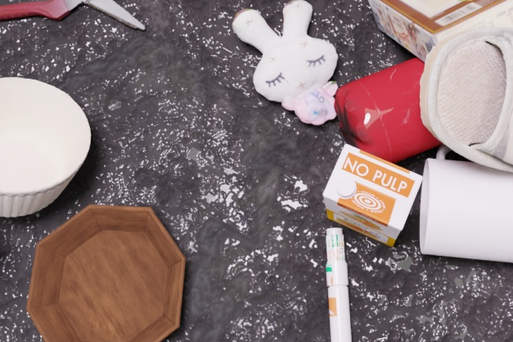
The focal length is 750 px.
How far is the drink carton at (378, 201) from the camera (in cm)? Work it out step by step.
Edge pixels: (329, 177), (409, 212)
Actual size ≈ 6.6 cm
Size in the image = √((409 - 329)² + (212 - 177)²) = 87 px
Depth = focal length · actual size / size in the image = 750 · 6.6 / 87 = 56.9 cm
